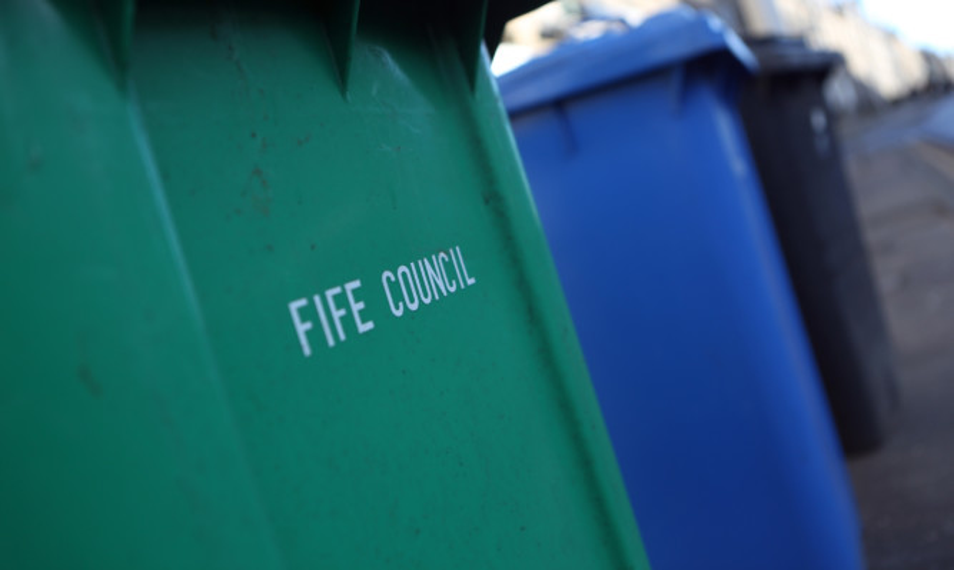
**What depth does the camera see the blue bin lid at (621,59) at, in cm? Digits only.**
308.3

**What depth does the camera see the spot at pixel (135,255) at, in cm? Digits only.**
163.0

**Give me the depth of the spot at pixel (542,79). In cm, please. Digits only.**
312.5

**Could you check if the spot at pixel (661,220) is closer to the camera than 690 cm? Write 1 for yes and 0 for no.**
1

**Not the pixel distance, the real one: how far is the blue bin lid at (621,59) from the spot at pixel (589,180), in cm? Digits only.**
25.0

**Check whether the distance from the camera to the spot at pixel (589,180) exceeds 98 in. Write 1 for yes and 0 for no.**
1

